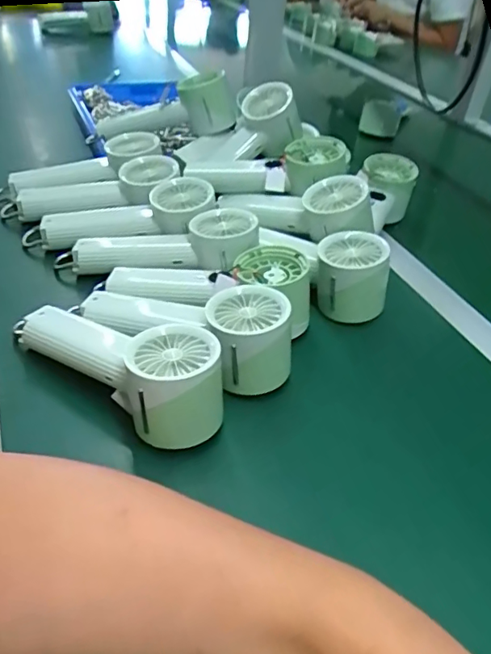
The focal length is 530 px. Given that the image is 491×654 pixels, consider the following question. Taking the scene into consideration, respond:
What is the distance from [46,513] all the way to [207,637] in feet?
0.299

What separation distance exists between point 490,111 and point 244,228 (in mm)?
823

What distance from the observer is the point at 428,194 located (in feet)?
3.567

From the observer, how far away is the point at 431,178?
106.2cm

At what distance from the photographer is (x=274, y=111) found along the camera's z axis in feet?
2.028

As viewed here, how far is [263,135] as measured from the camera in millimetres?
624

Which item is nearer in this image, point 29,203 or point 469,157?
point 29,203

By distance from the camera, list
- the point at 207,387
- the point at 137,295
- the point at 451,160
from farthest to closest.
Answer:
the point at 451,160
the point at 137,295
the point at 207,387

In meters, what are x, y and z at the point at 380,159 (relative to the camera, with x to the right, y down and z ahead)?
(0.163, -0.202, 0.634)

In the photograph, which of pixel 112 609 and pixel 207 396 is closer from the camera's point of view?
pixel 112 609

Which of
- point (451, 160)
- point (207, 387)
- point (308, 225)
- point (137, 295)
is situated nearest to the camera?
point (207, 387)

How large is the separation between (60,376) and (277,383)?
169 millimetres

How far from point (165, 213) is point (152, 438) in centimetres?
24.1

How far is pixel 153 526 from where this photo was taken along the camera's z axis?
0.770 feet

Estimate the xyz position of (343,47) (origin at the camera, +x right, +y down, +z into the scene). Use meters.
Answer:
(0.276, -0.786, 1.478)

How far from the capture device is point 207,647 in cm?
21.9

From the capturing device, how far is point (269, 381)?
0.397m

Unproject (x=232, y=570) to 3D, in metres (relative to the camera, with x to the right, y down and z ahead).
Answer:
(-0.006, 0.102, 0.221)

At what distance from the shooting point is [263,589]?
0.715 ft

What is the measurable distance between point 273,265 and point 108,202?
0.695ft

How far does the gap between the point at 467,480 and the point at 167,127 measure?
557mm

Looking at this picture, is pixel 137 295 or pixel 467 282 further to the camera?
pixel 467 282

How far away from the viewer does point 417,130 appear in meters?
0.991
